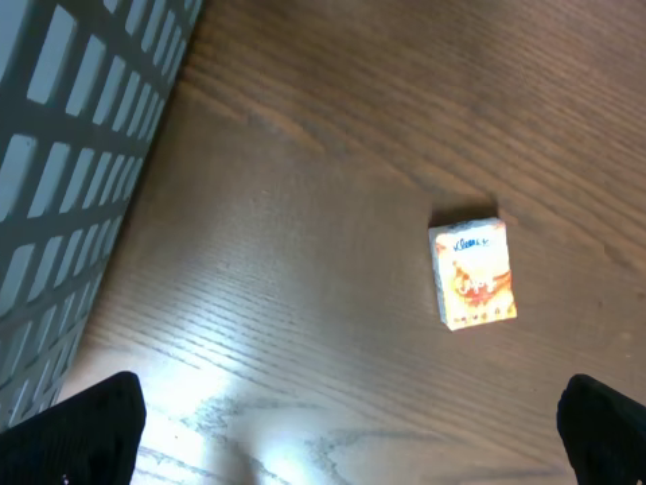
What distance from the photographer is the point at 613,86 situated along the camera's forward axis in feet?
1.088

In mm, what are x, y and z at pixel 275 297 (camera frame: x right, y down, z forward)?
(-35, 41, 329)

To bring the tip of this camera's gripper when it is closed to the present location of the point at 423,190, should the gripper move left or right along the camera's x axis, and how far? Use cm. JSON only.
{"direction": "right", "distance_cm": 7.2}

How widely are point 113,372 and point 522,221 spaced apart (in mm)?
330

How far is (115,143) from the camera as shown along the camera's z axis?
201 millimetres

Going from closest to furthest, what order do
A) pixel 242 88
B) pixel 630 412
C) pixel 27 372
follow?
pixel 630 412, pixel 27 372, pixel 242 88

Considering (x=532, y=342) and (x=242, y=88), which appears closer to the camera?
(x=242, y=88)

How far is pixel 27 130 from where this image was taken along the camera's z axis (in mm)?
126

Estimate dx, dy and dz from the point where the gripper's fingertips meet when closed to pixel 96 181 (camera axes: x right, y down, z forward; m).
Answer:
(-0.103, -0.061, 0.099)

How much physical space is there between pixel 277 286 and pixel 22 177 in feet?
0.689

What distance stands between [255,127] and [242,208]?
5.8 centimetres

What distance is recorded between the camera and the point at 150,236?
318 millimetres

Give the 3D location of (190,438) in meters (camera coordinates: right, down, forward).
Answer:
(-0.100, 0.149, 0.335)

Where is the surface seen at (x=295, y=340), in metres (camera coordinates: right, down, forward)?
(-0.021, 0.074, 0.334)

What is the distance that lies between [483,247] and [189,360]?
9.10 inches

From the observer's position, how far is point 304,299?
0.331 meters

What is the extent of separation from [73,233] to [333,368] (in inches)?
8.29

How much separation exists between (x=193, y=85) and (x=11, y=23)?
21.5 centimetres

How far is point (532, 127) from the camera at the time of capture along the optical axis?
330mm

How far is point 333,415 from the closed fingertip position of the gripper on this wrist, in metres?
0.267

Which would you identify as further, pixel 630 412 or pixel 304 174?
pixel 304 174

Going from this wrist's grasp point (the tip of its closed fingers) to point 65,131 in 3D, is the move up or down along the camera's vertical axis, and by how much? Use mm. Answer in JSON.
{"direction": "up", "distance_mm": 71}

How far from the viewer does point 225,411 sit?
1.100ft

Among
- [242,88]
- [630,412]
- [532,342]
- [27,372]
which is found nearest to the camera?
[630,412]

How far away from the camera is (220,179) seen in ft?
1.043

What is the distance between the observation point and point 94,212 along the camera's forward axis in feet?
0.696
